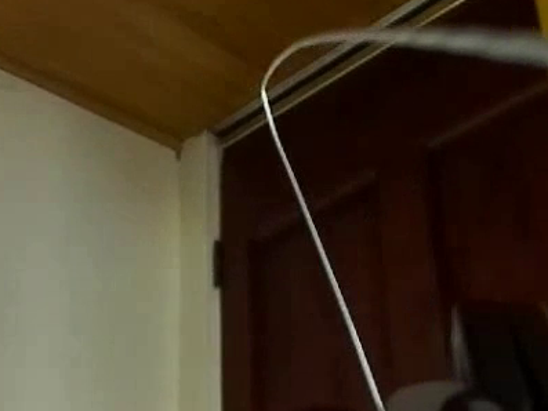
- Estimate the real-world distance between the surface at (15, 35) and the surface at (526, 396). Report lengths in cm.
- Best guess: 176.6 centimeters.
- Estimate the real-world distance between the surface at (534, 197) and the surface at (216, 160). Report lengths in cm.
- Best guess: 76.5 centimeters.
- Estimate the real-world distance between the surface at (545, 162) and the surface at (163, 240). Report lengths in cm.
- Best guess: 80.4 centimeters.
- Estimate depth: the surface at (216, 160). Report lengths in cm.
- Maybe 199.8 centimeters.
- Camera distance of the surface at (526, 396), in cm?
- It's 13.1 centimeters away.
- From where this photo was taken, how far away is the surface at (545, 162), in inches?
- About 55.6 inches.
